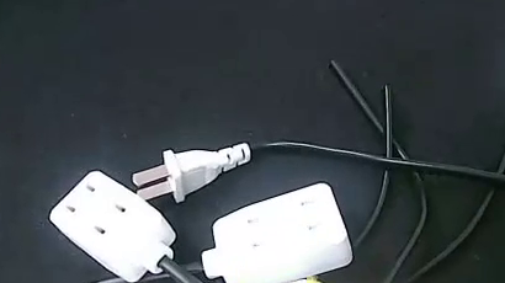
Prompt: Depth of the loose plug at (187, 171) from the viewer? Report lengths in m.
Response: Estimated at 0.230 m.

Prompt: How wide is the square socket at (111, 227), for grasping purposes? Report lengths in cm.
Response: Around 3.0 cm across.

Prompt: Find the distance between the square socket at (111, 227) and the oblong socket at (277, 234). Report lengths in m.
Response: 0.064 m or so.

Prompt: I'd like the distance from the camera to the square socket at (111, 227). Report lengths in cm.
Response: 21.6 cm.

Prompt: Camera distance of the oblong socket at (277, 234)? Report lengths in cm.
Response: I'd say 20.6 cm.

